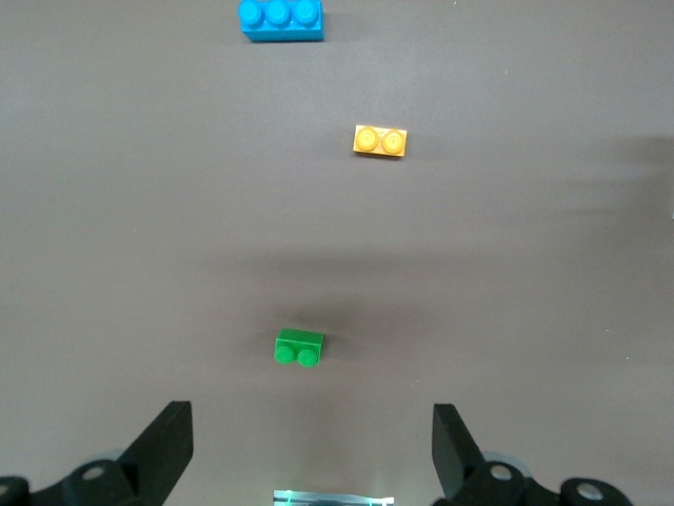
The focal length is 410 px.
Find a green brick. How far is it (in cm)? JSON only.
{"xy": [300, 348], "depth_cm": 55.9}
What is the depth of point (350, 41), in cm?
50.5
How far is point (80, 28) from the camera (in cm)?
51.7
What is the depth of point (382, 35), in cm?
50.1
